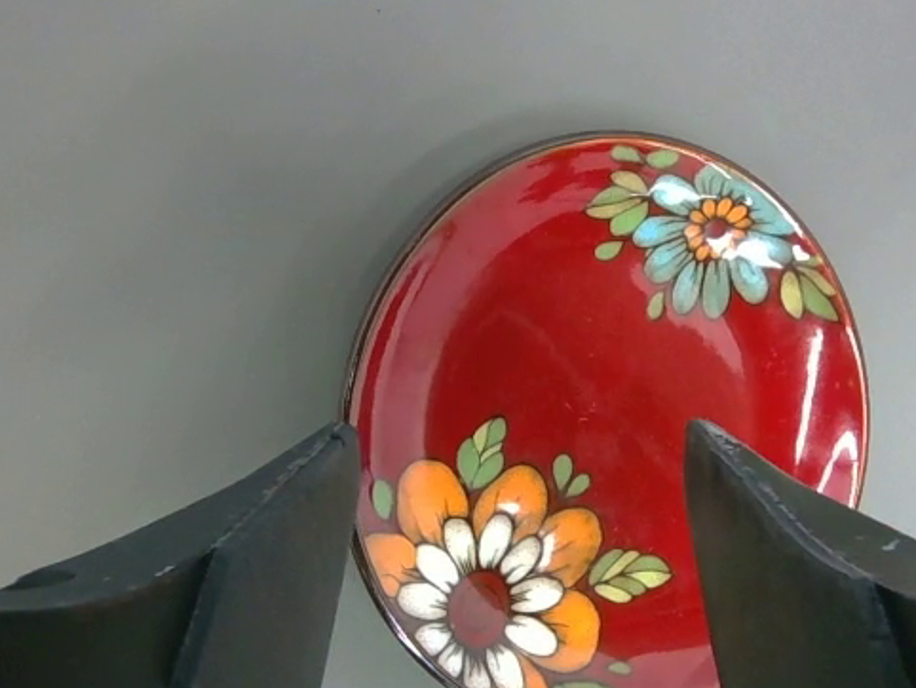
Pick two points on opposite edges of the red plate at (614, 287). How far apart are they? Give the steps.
Actual span ≈ 15.6 cm
Edge pixels: (424, 662), (766, 189)
Span in the image = sqrt((766 - 424)^2 + (662 - 189)^2) = 584 px
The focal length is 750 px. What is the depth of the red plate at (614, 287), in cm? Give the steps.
Depth = focal length * actual span / span in the image = 750 * 15.6 / 584 = 20.0 cm
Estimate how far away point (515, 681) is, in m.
0.186
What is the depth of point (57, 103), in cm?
16.5
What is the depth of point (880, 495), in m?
0.252
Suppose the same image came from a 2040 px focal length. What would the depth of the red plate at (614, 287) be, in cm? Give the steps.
Depth = focal length * actual span / span in the image = 2040 * 15.6 / 584 = 54.5 cm
